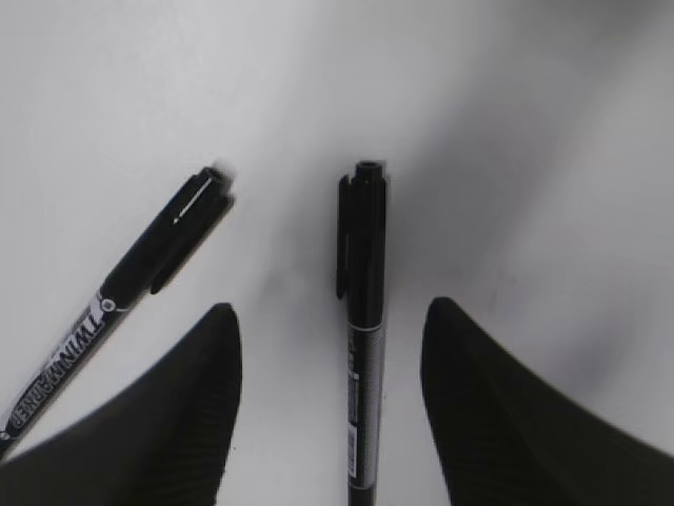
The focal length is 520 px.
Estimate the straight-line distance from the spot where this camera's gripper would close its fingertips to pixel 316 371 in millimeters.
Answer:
49

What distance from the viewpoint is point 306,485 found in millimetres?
183

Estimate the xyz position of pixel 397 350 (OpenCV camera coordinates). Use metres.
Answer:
(0.018, 0.037, 0.163)

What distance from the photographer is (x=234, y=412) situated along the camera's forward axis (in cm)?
11.3

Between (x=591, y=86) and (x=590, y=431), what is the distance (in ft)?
0.319

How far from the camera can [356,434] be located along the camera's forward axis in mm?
167

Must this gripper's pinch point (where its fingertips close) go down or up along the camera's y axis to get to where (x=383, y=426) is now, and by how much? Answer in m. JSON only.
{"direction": "down", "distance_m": 0.039}

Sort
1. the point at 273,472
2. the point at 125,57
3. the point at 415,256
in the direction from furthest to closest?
the point at 273,472
the point at 415,256
the point at 125,57

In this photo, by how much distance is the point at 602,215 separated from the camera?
148 millimetres

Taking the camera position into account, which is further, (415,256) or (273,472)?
(273,472)

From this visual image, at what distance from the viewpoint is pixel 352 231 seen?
0.140 metres

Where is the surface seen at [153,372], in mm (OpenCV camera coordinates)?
(-31, 24, 88)

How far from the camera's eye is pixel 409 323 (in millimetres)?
160

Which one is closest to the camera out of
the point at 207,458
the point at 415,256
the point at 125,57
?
the point at 207,458

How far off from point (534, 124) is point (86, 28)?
0.117m

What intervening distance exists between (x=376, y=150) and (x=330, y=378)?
7.6 centimetres

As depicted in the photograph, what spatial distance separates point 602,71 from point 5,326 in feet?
0.604

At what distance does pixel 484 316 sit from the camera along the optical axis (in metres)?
0.160

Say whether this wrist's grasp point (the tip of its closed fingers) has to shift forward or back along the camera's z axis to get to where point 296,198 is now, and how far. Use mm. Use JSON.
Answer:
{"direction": "forward", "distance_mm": 24}

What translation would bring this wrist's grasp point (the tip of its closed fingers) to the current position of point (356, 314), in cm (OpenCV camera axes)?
(0.6, -0.2, 2.9)

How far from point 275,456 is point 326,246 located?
0.263 ft

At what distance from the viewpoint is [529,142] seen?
0.140 m

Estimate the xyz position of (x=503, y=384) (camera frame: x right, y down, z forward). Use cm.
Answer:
(2.6, 2.4, 8.3)

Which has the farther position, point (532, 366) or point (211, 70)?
point (532, 366)

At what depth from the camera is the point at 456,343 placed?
9.6cm

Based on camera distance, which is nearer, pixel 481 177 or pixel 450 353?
pixel 450 353
